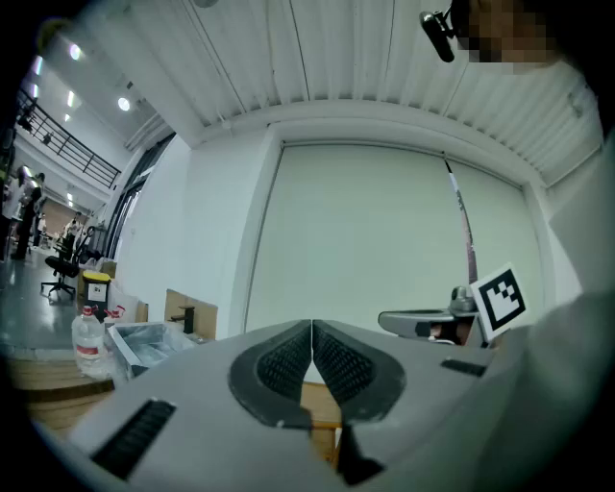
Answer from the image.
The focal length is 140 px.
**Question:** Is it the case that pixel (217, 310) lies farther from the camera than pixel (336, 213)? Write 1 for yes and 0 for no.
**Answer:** 0

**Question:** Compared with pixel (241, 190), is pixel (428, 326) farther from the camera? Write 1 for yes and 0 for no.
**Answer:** 0

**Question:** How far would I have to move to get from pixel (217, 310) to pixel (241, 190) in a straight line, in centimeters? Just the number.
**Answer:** 88.2

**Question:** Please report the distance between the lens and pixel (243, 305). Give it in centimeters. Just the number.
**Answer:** 91.2

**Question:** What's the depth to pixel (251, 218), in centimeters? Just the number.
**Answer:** 97.9

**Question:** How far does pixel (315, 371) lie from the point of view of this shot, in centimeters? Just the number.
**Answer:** 77.2

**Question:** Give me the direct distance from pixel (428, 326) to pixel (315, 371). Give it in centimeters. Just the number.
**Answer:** 97.5

